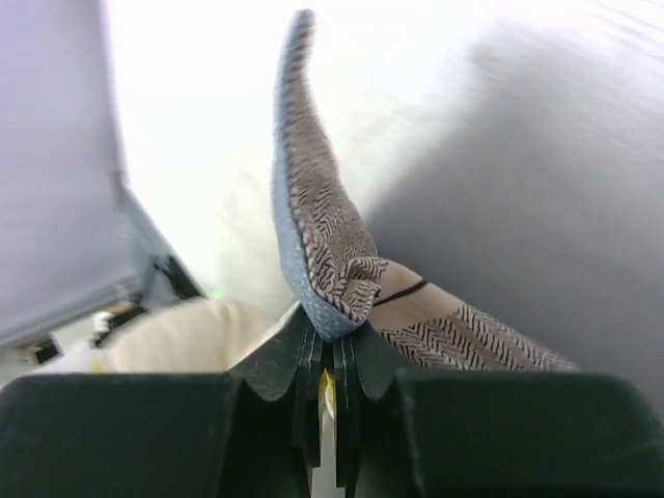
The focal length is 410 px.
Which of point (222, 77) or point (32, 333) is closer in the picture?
point (222, 77)

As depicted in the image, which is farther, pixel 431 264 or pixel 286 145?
pixel 431 264

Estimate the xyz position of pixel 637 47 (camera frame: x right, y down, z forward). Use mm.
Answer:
(108, -75, 143)

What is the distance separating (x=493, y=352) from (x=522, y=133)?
0.103 m

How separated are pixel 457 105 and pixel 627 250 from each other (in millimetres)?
99

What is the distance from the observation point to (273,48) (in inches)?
11.14

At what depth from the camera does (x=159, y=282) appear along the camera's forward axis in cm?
67.8

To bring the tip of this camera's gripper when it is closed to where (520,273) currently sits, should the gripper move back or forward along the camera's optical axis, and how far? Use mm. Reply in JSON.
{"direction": "forward", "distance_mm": 59}

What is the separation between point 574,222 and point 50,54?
0.627 meters

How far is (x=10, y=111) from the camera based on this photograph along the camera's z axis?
53.1cm

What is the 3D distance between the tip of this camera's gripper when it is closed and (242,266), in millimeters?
313

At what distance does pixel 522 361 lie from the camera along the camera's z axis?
13.6 centimetres

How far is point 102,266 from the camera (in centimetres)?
83.3

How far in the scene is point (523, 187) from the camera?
191 mm

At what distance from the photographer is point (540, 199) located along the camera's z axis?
0.615ft

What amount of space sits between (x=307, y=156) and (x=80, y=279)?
0.863 meters

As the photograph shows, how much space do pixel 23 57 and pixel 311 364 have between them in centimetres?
62.4

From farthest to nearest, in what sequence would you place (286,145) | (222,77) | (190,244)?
(190,244), (222,77), (286,145)

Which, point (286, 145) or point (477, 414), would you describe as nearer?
point (477, 414)

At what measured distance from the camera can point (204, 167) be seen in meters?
0.428

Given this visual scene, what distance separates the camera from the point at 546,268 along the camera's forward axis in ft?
0.646

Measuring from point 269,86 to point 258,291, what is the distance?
21.6 cm

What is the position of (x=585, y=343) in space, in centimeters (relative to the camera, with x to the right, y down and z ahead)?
(12.1, 4.1, 19.5)

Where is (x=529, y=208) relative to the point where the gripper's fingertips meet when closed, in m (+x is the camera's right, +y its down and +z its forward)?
(0.096, -0.042, 0.043)

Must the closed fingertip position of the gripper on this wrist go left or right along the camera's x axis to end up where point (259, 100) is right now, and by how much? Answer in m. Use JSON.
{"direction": "left", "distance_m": 0.054}

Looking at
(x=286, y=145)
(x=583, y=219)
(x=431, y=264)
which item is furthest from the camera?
(x=431, y=264)

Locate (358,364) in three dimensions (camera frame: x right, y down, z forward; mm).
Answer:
(5, 22, 83)
